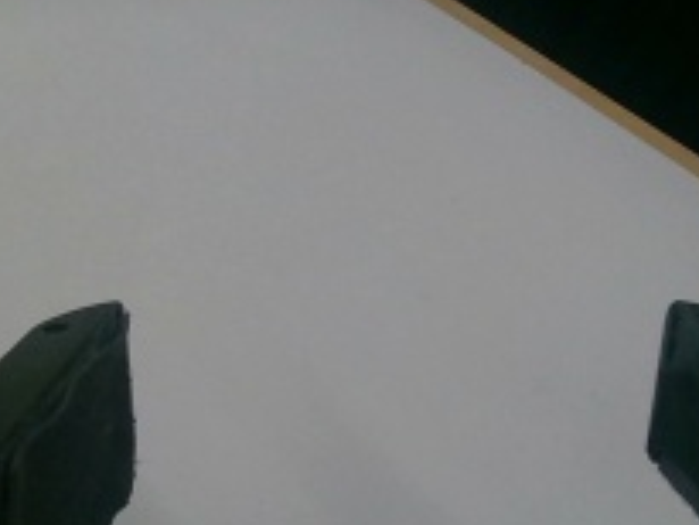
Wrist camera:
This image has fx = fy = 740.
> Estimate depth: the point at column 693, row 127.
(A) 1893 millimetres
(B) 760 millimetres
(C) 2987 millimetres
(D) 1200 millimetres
A
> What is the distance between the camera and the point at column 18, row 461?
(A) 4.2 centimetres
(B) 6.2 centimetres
B
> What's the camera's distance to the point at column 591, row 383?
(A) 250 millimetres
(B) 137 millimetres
A
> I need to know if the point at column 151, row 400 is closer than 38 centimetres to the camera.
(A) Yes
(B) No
A
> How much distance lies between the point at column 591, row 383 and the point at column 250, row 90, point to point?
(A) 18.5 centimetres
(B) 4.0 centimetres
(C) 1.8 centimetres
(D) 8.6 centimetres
A
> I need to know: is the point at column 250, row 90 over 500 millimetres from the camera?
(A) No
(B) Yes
A
